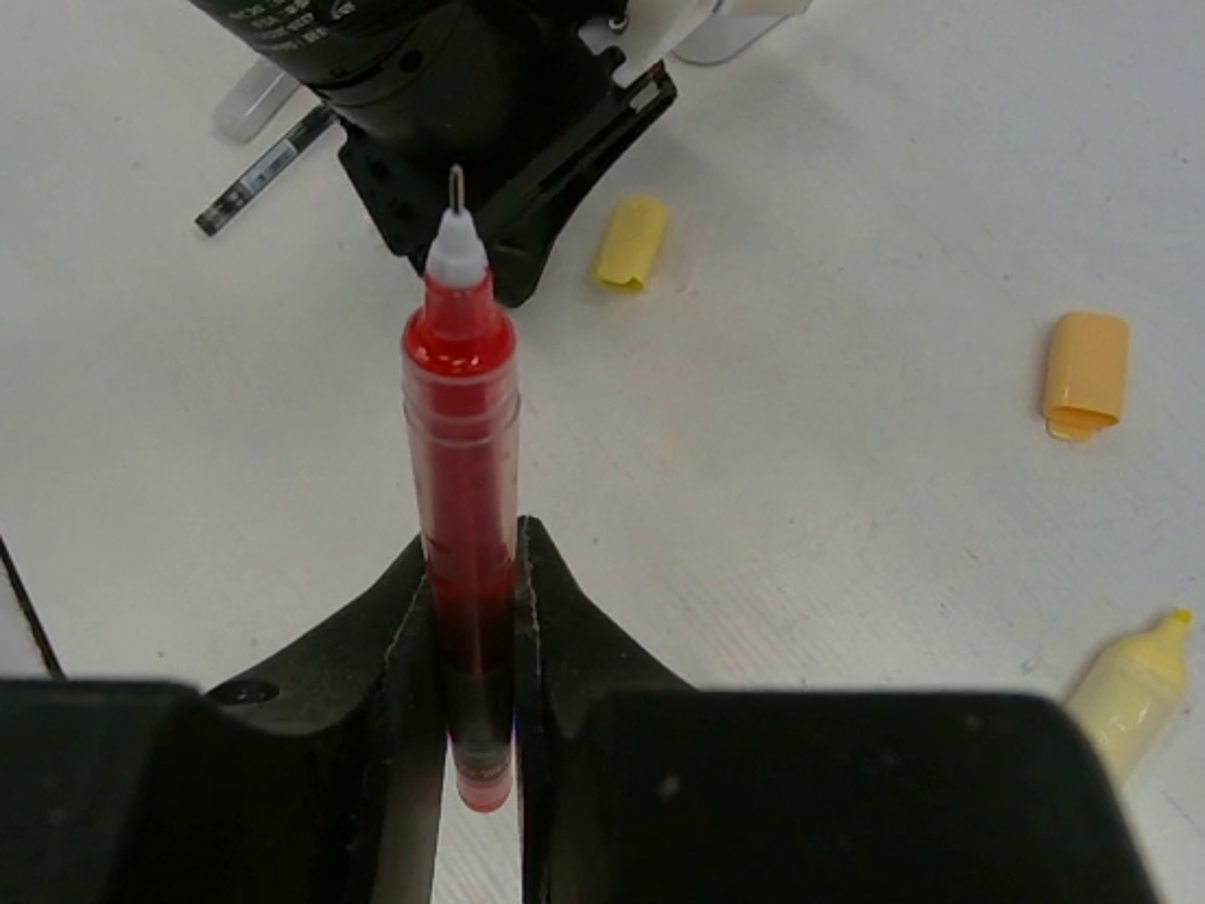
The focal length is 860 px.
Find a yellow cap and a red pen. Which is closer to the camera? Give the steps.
Yellow cap: pixel (1086, 370), depth ≈ 29.8 cm
Red pen: pixel (461, 341), depth ≈ 6.9 cm
Depths: 6.9 < 29.8
Closer to the camera: red pen
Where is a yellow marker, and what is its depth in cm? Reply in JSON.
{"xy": [1129, 693], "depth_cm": 26.5}
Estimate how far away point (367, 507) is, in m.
0.338
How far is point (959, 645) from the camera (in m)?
0.289
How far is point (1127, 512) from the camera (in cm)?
29.5
